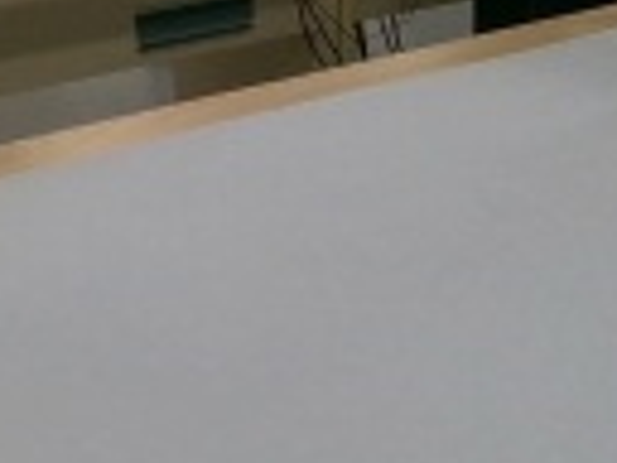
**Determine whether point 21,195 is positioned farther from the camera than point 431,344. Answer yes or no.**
yes

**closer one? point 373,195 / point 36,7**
point 373,195

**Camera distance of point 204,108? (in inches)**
23.8

